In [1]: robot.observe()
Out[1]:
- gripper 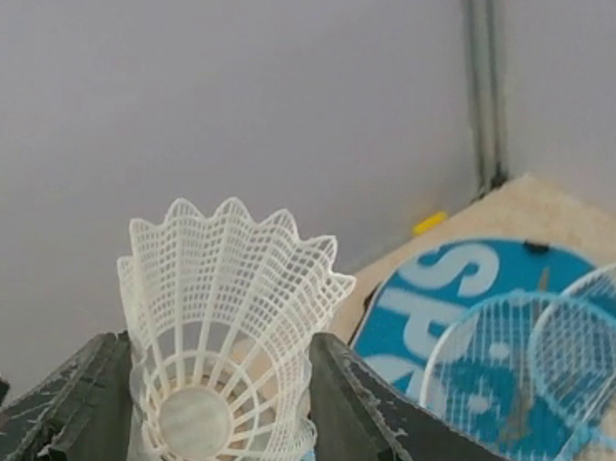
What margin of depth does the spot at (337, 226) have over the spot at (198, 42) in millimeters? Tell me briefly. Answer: Close to 209mm.
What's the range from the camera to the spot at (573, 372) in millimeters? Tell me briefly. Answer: About 665mm from the camera.
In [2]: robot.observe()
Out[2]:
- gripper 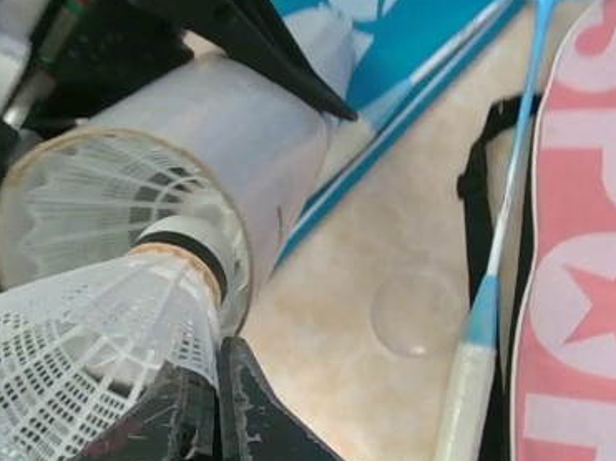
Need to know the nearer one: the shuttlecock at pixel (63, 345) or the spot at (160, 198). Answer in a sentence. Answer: That's the shuttlecock at pixel (63, 345).
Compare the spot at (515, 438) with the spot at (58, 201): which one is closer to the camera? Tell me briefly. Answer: Going with the spot at (58, 201).
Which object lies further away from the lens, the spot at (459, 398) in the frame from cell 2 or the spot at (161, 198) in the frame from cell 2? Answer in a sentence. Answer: It would be the spot at (459, 398) in the frame from cell 2.
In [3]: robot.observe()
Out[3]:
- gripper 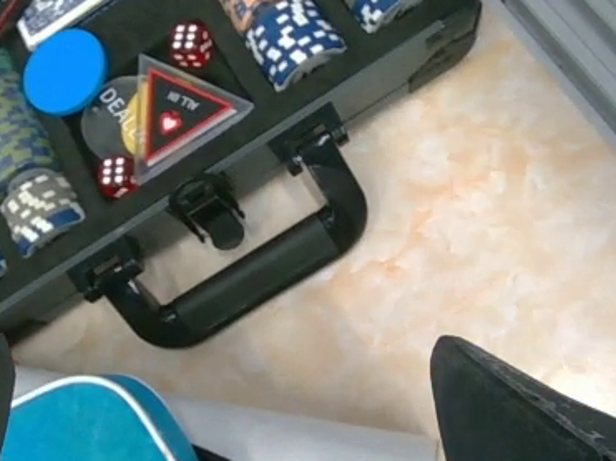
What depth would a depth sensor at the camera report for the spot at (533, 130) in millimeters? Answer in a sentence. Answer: It's about 379mm away.
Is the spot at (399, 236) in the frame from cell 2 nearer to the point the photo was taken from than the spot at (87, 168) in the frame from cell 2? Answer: No
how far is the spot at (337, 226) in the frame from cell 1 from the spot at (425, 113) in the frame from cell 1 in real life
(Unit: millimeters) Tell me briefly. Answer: About 171mm, straight-line.
